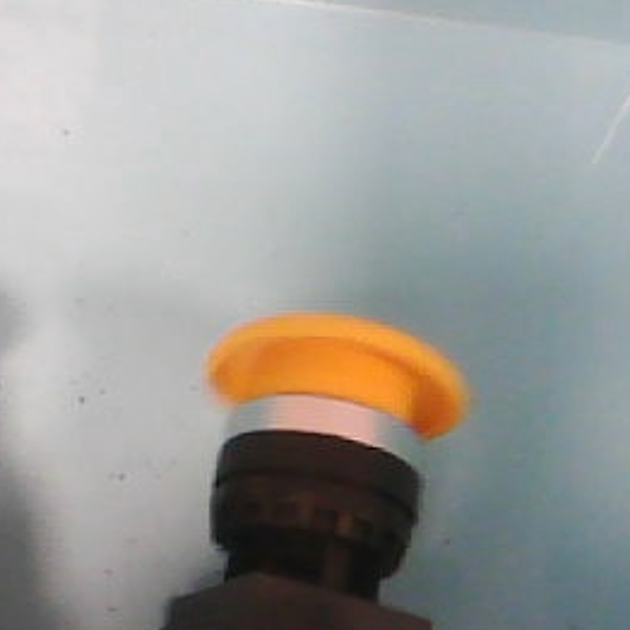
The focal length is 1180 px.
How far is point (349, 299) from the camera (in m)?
0.22
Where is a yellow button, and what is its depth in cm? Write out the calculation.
Pixel: (333, 354)
Endpoints: (218, 345), (466, 390)
Size in pixels = sqrt((466 - 218)**2 + (390 - 345)**2) = 252 px
Physical size ~ 3.8 cm
Distance from the camera = focal length * physical size / size in pixels = 1180 * 3.8 / 252 = 17.8 cm
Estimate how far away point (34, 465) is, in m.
0.20
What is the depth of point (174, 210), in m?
0.22
